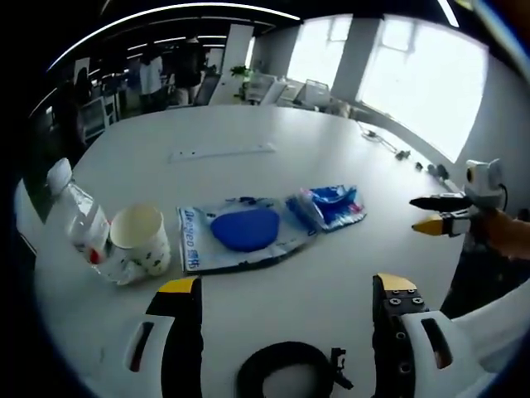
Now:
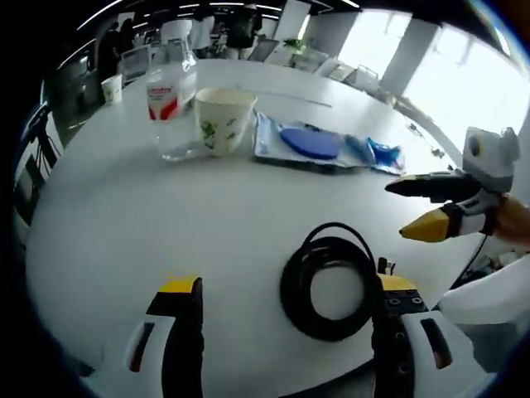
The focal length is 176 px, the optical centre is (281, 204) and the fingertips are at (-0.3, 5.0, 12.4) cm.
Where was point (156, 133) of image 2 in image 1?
[95, 267]
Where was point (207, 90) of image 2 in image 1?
[121, 218]
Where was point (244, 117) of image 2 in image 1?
[158, 246]
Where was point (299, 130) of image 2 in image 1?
[232, 213]
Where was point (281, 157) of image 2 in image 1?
[213, 266]
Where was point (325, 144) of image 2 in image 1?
[262, 225]
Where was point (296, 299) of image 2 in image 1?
out of view
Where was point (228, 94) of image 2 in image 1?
[137, 228]
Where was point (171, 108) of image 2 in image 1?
[95, 255]
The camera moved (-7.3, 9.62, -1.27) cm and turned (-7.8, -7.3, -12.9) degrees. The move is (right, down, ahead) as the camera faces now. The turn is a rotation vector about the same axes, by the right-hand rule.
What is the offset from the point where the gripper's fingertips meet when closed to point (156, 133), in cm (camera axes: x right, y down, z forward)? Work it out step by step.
Same point in image 1: (95, 267)
Lens distortion: too large to triangulate
Estimated depth ~ 15.8 cm
Right of the camera ~ -14.9 cm
Down from the camera ~ -8.5 cm
From the fingertips = (right, down, depth) - fingertips = (-14.9, -8.5, 15.8) - (-0.3, 5.0, 12.4) = (-14.6, -13.5, 3.4) cm
Between the fingers? no
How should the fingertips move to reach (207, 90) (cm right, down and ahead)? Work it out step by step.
Same point in image 1: (121, 218)
Lens distortion: too large to triangulate
Estimated depth ~ 17.4 cm
Right of the camera ~ -9.4 cm
Down from the camera ~ -14.4 cm
From the fingertips = (right, down, depth) - fingertips = (-9.4, -14.4, 17.4) - (-0.3, 5.0, 12.4) = (-9.1, -19.4, 5.0) cm
Between the fingers? no
